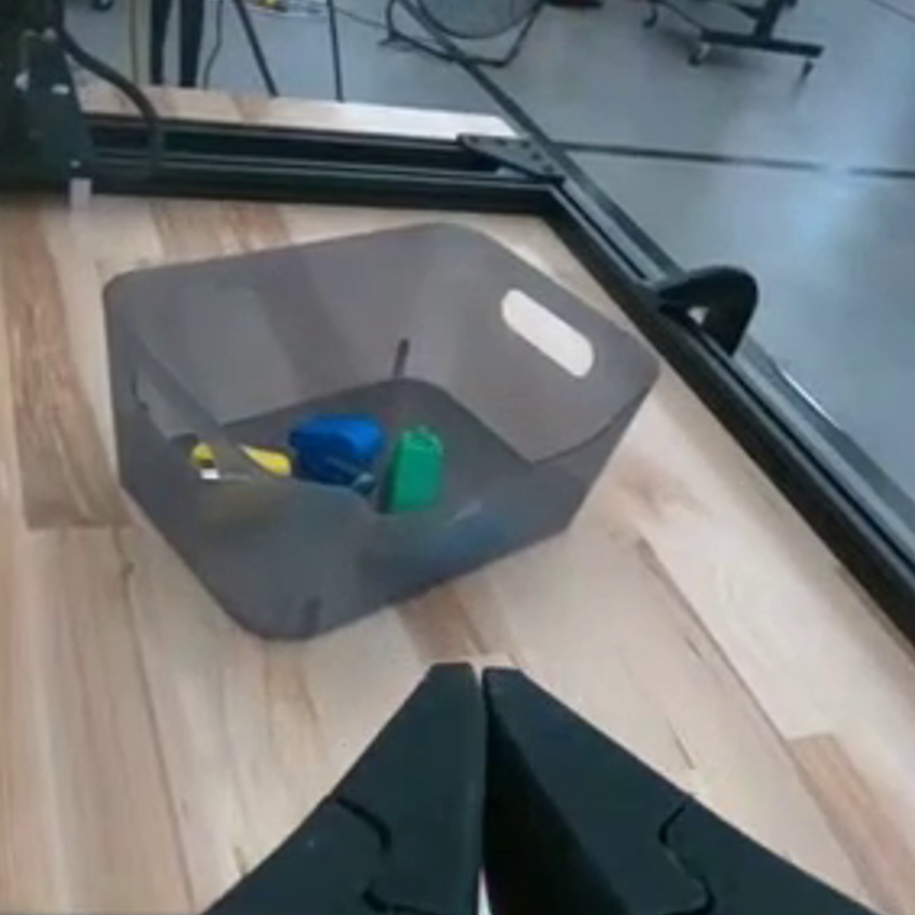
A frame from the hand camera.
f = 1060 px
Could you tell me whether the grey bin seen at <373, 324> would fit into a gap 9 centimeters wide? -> no
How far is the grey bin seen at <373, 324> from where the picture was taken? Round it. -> 50 centimeters
